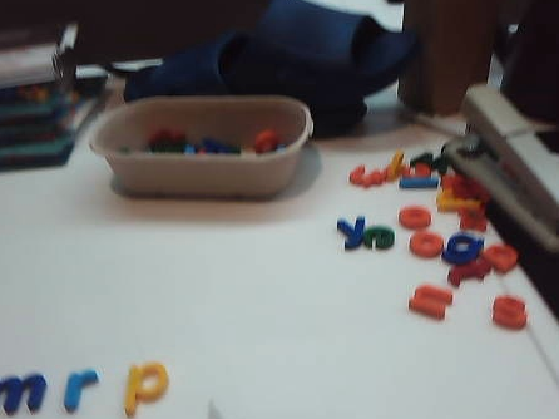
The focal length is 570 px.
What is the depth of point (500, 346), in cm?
33.7
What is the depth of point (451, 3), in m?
0.513
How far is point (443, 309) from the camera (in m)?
0.357
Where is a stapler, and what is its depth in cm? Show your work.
Position in the image: (503, 154)
Edge pixels: (496, 201), (547, 149)
Size in pixels = √((547 − 496)² + (201 − 149)²) = 73 px
Real size ≈ 5.2 cm
Depth = focal length × real size / size in pixels = 570 × 5.2 / 73 = 40.6 cm
